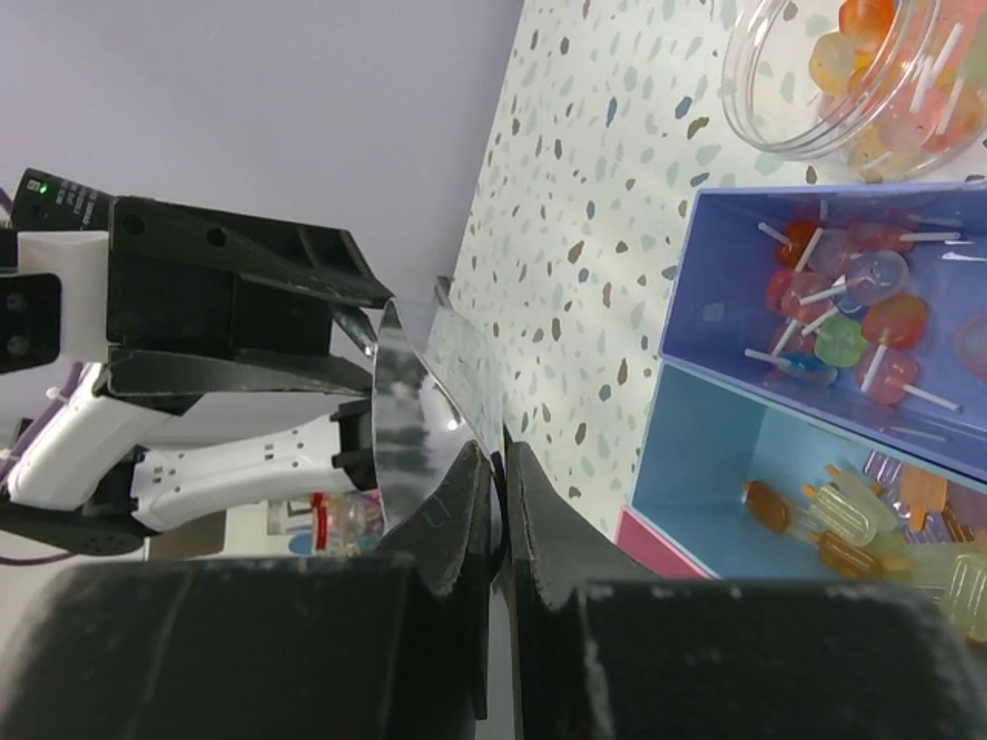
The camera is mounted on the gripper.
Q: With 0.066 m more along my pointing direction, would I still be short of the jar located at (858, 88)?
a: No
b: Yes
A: b
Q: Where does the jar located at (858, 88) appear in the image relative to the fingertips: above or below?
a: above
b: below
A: a
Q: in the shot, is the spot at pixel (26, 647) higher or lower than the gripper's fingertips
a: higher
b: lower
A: b
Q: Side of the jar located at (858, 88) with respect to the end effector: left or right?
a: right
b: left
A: a
